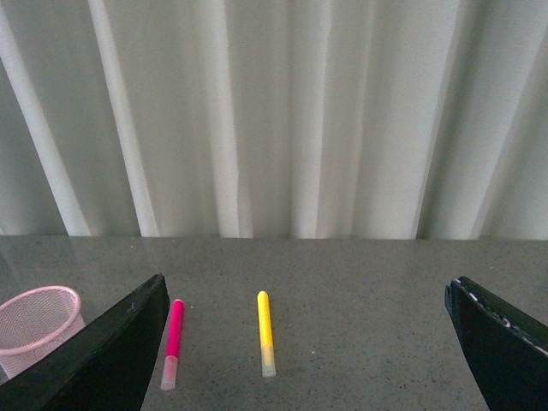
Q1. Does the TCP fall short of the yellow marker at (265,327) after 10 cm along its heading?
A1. Yep

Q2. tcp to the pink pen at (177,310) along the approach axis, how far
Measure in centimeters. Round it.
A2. 26 cm or so.

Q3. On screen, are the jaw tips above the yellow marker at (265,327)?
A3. Yep.

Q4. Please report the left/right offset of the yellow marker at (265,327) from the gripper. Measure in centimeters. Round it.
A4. It comes to 2 cm left.

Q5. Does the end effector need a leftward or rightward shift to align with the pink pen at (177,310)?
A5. Left, as far as I can tell.

